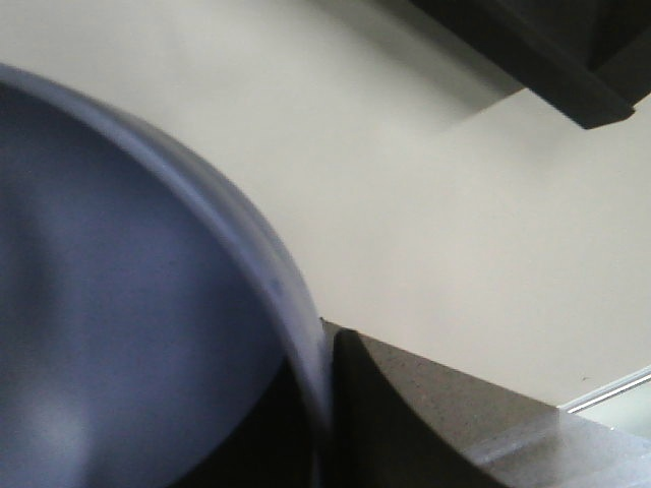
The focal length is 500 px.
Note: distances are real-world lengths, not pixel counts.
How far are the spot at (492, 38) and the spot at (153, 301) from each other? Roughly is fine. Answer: ~21 centimeters
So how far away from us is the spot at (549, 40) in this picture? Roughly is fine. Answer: ~26 centimeters
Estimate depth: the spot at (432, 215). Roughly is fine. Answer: ~42 centimeters
